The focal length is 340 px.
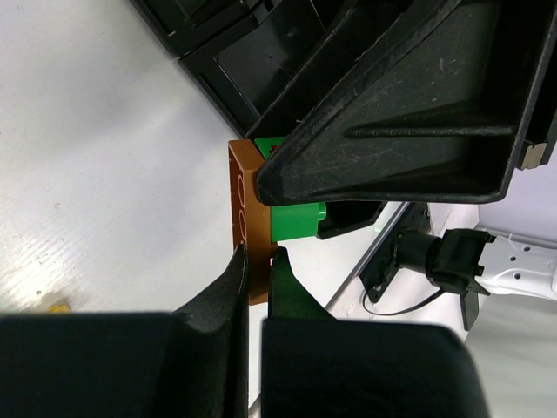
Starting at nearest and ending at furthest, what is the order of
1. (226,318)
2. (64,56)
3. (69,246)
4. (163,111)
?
(226,318)
(64,56)
(69,246)
(163,111)

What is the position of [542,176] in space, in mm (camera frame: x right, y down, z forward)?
(500, -66, 635)

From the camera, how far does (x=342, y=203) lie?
39.4 centimetres

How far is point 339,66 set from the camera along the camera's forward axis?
0.136m

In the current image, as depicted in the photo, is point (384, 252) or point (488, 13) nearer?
point (488, 13)

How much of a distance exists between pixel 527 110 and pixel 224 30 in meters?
0.199

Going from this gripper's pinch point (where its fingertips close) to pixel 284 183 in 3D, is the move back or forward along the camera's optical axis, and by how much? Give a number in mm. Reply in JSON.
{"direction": "back", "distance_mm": 40}

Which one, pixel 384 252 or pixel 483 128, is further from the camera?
pixel 384 252

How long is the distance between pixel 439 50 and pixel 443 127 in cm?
2.1

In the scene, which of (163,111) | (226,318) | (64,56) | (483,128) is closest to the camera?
(226,318)

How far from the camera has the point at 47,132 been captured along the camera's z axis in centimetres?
22.6

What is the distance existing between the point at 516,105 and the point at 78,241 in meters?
0.272

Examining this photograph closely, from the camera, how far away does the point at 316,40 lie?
1.197 feet

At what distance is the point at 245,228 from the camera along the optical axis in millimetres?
126

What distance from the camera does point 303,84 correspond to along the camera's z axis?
137 millimetres

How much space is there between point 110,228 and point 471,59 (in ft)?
0.847

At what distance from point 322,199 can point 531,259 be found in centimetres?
41.1

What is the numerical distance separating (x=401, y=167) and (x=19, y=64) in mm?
238

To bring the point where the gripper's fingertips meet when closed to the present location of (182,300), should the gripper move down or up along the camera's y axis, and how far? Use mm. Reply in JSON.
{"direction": "down", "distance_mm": 66}

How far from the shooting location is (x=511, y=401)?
141.1 centimetres

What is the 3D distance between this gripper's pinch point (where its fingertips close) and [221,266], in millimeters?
204

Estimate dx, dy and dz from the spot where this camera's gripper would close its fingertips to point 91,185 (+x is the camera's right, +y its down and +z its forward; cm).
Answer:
(-13.1, -3.7, 10.1)

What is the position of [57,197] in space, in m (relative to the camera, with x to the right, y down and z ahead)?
(-0.155, -0.010, 0.238)

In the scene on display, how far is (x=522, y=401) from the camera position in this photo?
1.369 metres

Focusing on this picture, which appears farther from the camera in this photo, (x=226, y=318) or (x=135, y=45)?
(x=135, y=45)

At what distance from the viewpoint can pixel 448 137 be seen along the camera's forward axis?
10.8 centimetres

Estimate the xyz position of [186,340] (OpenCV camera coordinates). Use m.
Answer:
(-0.011, 0.016, 0.041)
